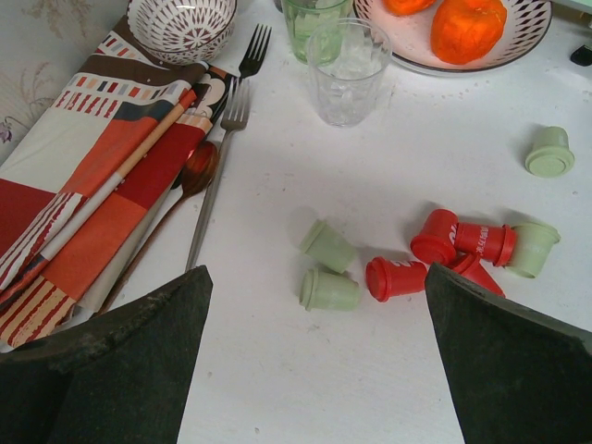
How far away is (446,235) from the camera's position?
29.3 centimetres

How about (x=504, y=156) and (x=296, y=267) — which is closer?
(x=296, y=267)

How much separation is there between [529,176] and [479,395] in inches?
12.28

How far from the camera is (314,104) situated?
0.379 meters

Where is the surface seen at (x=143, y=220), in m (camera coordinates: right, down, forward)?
(-0.136, -0.003, 0.320)

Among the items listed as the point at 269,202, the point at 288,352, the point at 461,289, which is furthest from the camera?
the point at 269,202

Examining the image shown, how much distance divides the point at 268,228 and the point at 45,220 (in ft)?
0.612

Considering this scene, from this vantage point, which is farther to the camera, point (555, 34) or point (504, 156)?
point (555, 34)

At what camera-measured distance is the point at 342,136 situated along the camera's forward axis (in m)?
0.366

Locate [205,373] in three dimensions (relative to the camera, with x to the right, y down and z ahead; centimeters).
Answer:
(-7.3, 12.0, 29.0)

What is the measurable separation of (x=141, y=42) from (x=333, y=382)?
14.20 inches

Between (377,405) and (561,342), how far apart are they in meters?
0.240

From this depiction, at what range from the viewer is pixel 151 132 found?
34.1 cm

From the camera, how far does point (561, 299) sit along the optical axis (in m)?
0.299

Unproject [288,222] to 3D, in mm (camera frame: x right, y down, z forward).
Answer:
(-8, -1, 334)

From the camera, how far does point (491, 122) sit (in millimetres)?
364

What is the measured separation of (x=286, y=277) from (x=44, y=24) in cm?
35.5

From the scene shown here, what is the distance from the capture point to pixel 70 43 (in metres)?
0.397

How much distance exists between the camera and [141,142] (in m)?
0.337

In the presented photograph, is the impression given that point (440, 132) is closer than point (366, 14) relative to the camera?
Yes

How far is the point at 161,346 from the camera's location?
0.325ft

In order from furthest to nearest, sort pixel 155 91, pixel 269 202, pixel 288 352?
pixel 155 91, pixel 269 202, pixel 288 352

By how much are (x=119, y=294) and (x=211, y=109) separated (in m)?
0.197
